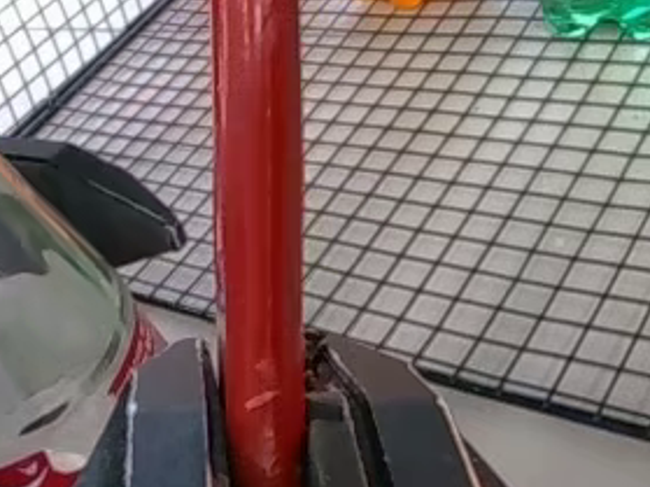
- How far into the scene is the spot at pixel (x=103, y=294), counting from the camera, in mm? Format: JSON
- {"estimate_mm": 151}
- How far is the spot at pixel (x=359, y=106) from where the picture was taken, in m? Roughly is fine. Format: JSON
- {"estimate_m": 0.36}
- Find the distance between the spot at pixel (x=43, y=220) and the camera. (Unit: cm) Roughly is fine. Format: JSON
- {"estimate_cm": 15}
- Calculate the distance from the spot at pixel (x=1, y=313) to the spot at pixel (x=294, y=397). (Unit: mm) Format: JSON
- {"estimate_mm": 81}
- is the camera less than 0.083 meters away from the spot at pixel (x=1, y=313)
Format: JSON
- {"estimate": false}
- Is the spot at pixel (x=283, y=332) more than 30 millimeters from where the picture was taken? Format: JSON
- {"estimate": true}
